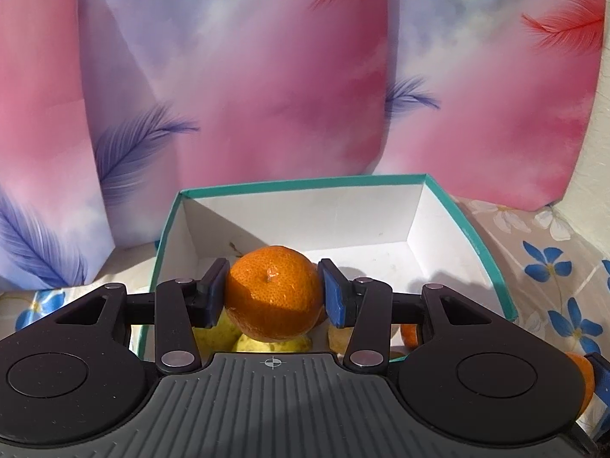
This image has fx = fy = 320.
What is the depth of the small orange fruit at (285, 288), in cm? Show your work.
Physical span: about 3.7 cm
Endpoints: (227, 312), (318, 276)
Span in the image = sqrt((318 - 227)^2 + (312 - 276)^2) = 98 px
Depth = focal length * physical span / span in the image = 320 * 3.7 / 98 = 12.1 cm
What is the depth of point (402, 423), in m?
0.043
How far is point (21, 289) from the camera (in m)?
0.322
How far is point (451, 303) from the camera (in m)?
0.077
